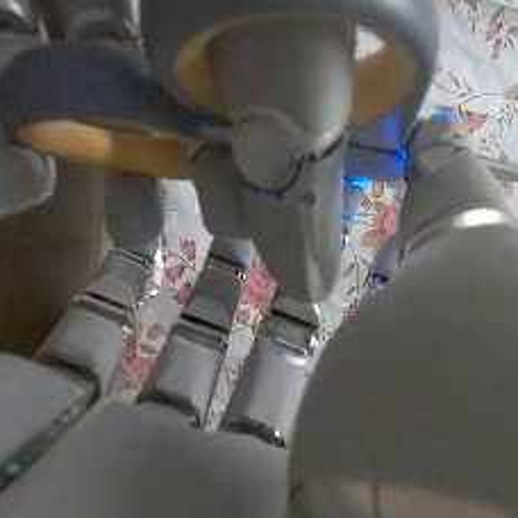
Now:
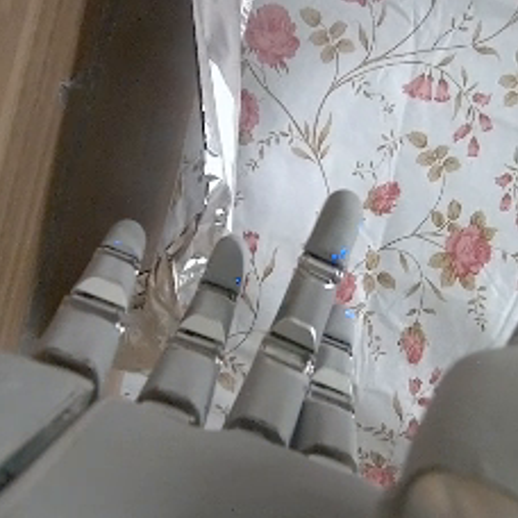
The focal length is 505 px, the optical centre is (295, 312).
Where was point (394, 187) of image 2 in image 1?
hidden
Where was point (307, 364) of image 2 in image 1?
moved
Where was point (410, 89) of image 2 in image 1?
hidden
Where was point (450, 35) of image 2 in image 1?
hidden
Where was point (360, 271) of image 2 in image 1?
hidden
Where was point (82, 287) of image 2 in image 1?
on the gripper
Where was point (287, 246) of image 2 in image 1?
hidden
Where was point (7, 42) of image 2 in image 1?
out of view
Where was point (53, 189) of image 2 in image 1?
out of view
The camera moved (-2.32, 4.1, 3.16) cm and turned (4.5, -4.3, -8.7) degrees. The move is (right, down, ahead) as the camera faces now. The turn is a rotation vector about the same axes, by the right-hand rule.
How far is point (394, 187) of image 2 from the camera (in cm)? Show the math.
Match in image 1: hidden, so can't triangulate
Depth ~ 61.6 cm
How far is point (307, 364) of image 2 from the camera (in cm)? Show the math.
Match in image 1: it moved, so can't triangulate
Depth ~ 13.9 cm
